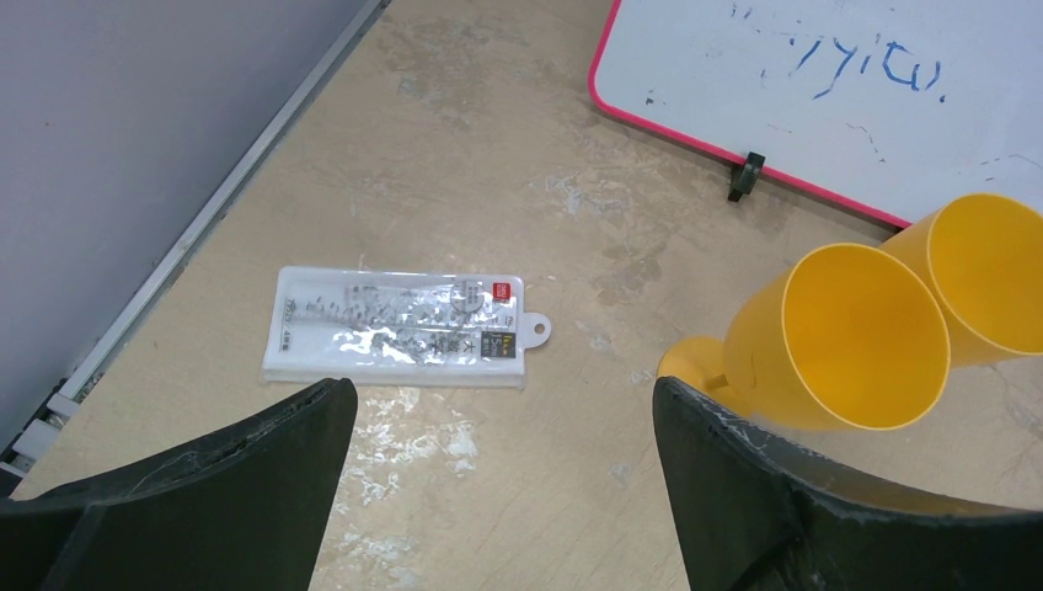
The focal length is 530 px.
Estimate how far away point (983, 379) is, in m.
0.416
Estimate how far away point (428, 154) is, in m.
0.420
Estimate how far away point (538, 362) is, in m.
0.379
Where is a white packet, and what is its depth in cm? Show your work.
Position in the image: (392, 329)
Edge pixels: (272, 323), (549, 333)
Apparent size = sqrt((549 - 272)**2 + (333 - 323)**2) = 277 px
Physical size ~ 19.2 cm
Depth = focal length * physical size / apparent size = 530 * 19.2 / 277 = 36.7 cm
